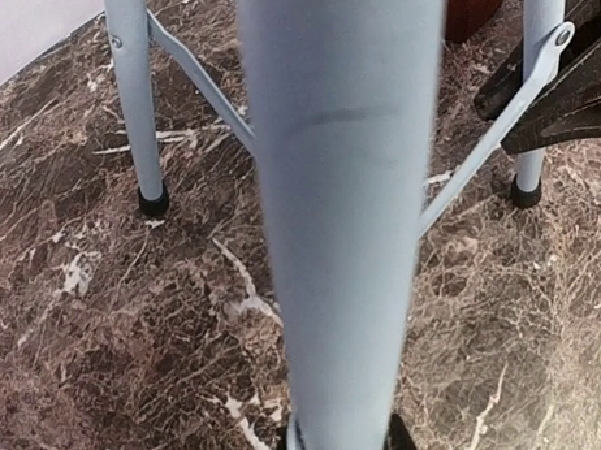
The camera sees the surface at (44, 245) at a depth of 271 millimeters.
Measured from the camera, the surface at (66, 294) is 253 millimeters away.
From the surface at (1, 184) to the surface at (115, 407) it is 203 millimeters.
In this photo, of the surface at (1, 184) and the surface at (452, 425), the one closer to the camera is the surface at (452, 425).
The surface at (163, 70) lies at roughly 334 millimeters from the camera.
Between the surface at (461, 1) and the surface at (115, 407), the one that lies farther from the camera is the surface at (461, 1).
